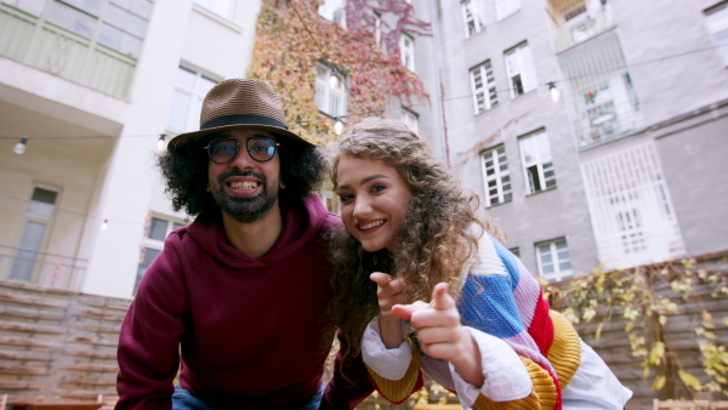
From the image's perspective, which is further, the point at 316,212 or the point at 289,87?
the point at 289,87

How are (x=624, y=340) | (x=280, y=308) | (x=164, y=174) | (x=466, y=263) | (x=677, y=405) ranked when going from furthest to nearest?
(x=624, y=340), (x=677, y=405), (x=164, y=174), (x=280, y=308), (x=466, y=263)

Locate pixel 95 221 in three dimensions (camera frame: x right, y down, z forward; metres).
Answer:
(-4.45, 0.27, 6.66)

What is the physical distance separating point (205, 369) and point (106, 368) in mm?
4945

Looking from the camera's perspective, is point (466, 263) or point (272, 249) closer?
point (466, 263)

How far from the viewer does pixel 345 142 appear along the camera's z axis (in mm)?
1865

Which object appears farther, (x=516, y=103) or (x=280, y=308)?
(x=516, y=103)

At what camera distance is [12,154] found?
7266 millimetres

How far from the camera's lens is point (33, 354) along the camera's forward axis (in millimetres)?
5363

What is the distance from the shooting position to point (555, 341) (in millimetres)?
1642

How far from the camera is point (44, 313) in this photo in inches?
219

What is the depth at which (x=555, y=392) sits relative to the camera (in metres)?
1.21

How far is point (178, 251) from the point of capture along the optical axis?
1950mm

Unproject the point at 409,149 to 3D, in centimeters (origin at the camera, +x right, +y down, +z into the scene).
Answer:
(20, -24, 178)

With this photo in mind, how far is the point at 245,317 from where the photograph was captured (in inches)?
76.0

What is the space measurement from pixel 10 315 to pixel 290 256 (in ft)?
18.1

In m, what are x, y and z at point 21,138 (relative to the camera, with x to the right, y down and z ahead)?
(-5.77, -1.11, 6.77)

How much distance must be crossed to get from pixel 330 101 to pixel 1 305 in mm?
7384

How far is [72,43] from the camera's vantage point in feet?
22.6

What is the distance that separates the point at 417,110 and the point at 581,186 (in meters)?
5.19

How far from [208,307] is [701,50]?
32.2ft

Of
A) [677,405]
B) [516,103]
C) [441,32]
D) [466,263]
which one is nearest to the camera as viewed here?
[466,263]

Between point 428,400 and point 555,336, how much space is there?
3.96 m
